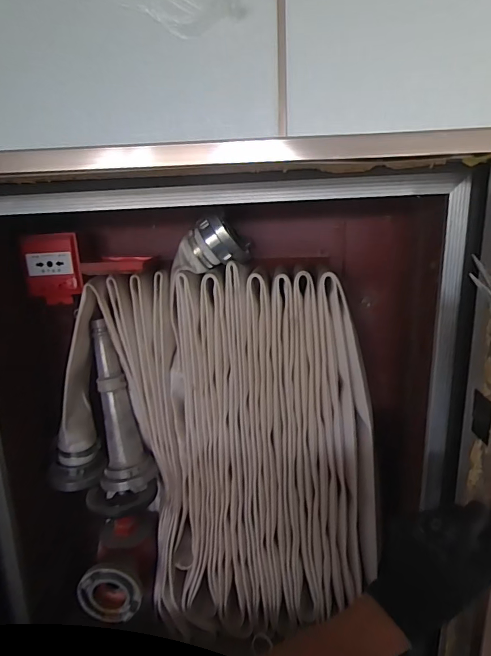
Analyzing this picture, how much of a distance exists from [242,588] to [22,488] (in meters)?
0.399

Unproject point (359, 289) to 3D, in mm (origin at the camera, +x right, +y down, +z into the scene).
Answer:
(196, -66, 717)

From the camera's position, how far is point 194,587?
716mm

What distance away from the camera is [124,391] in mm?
715

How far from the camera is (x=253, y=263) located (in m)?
0.694

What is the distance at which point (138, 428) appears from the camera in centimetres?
71.5

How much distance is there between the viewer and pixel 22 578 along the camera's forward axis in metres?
0.636

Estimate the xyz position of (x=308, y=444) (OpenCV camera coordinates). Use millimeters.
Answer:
(102, 189, 675)

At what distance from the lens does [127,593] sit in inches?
25.04

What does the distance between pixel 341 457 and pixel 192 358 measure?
0.947 ft

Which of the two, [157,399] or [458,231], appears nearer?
[458,231]

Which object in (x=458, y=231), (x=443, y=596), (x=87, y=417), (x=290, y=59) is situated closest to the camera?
(x=290, y=59)

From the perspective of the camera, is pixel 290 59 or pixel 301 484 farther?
pixel 301 484

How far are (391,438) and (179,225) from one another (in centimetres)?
52.2

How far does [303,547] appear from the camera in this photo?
2.332 ft

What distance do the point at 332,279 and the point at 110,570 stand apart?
21.71 inches

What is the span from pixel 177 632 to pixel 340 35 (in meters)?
0.869

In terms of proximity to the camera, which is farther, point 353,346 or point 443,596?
point 353,346

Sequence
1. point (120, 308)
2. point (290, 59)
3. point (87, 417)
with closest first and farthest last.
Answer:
point (290, 59), point (120, 308), point (87, 417)

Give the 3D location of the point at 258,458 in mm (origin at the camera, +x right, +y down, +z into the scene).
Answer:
(21, 213, 678)

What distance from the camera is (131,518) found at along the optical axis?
27.75 inches

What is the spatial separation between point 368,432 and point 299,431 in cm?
11.0

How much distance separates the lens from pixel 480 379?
44.3 centimetres
